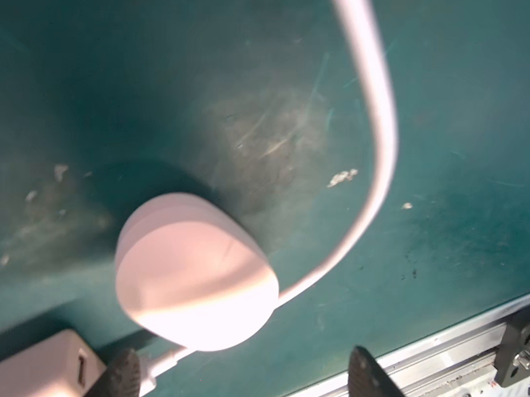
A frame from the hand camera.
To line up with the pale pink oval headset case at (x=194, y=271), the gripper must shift left.
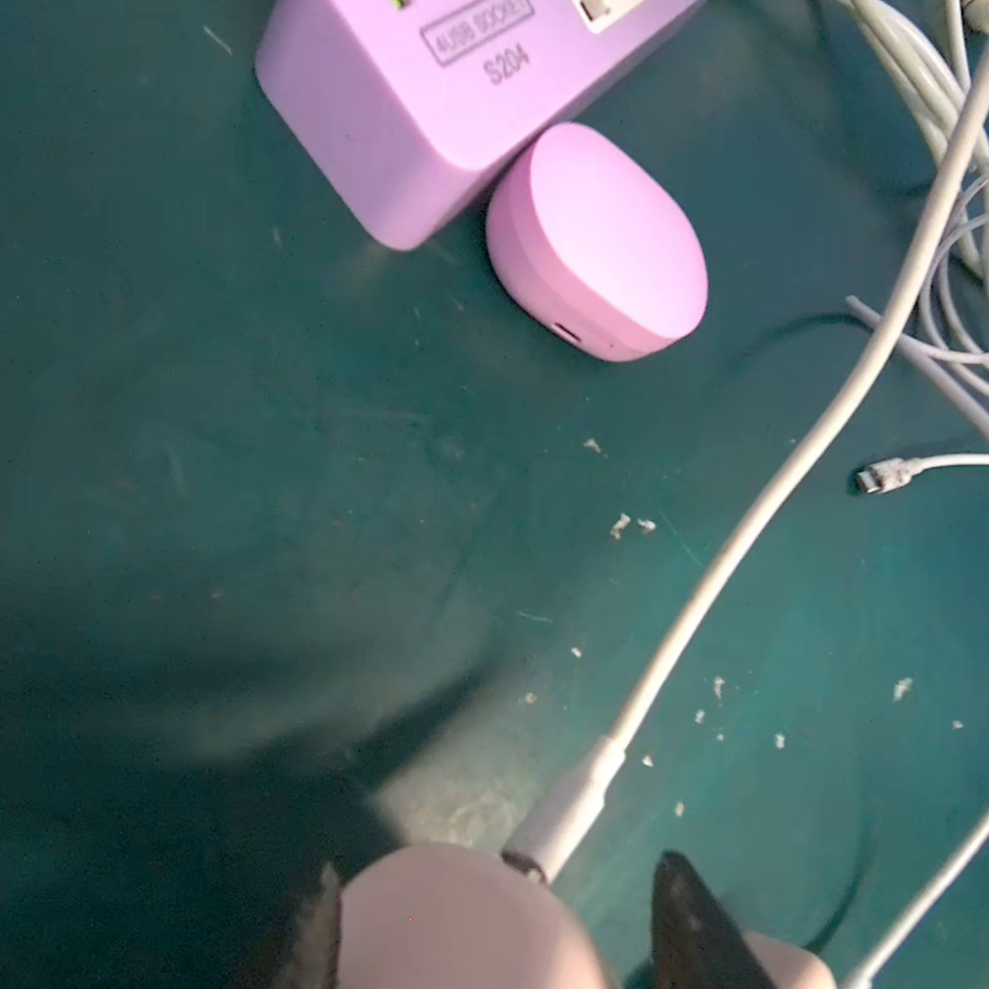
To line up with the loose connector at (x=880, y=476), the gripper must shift right.
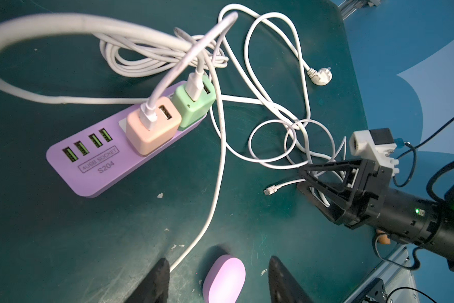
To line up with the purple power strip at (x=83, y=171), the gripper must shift left.
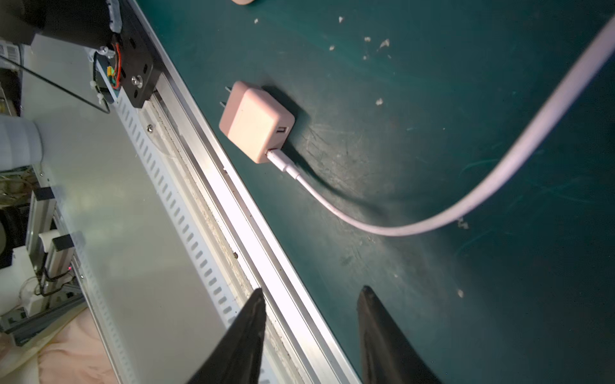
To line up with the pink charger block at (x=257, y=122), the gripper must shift left.
